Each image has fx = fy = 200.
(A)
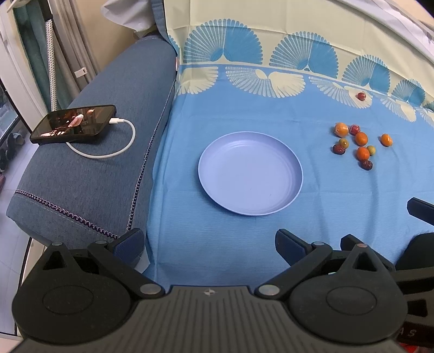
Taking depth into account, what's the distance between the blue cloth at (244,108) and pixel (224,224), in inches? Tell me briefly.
Roughly 13.3 in.
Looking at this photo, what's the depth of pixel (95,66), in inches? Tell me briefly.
I'd say 30.4 in.
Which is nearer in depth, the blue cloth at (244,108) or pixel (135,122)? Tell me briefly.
Pixel (135,122), it seems.
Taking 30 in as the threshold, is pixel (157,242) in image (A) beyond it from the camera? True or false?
false
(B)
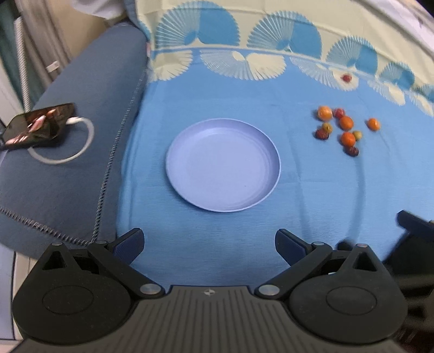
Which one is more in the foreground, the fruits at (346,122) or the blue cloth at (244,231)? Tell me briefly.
The blue cloth is the nearer one.
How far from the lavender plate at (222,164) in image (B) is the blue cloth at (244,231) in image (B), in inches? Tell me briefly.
About 5.0 in, straight-line.
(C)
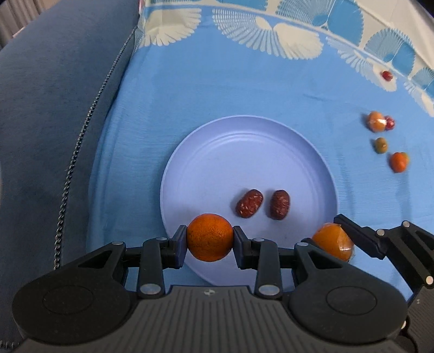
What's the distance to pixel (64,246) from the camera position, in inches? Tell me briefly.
Around 6.0 in.
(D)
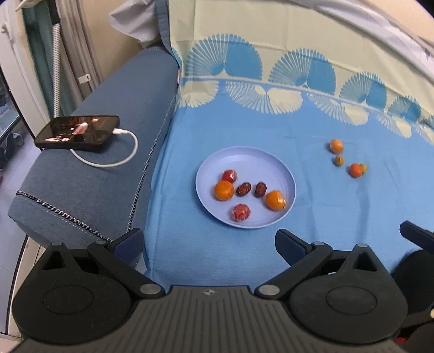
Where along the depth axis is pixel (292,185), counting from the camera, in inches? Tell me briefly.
Estimated at 15.2 in.
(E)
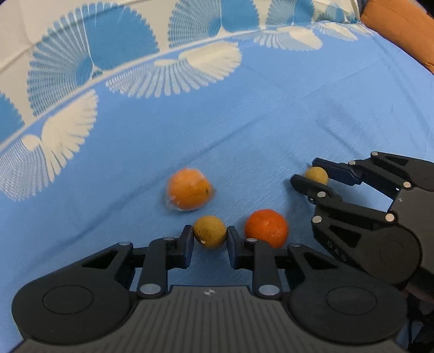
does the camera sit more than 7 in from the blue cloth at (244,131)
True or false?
true
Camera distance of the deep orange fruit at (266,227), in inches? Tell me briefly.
5.9 in, roughly.
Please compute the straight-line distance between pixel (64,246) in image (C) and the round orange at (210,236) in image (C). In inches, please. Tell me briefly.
Roughly 5.9 in in a straight line.
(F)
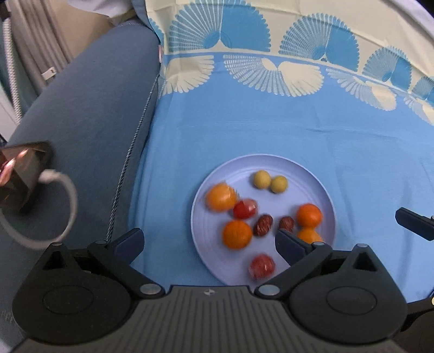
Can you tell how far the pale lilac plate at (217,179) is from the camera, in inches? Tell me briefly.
Around 11.3 in.
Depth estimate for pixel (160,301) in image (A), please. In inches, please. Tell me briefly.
That's 2.1 in.
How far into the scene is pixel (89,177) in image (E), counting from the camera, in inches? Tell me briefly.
About 8.5 in from the camera.
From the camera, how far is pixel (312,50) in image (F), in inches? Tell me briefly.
16.8 in, roughly.
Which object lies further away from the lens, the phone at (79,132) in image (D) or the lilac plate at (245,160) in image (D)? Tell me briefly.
The lilac plate is further away.
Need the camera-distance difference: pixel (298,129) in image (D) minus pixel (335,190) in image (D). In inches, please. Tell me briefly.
Roughly 5.3 in farther from the camera.
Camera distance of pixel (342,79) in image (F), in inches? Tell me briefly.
I'd say 17.2 in.
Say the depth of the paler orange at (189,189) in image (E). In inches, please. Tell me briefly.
Approximately 6.7 in.
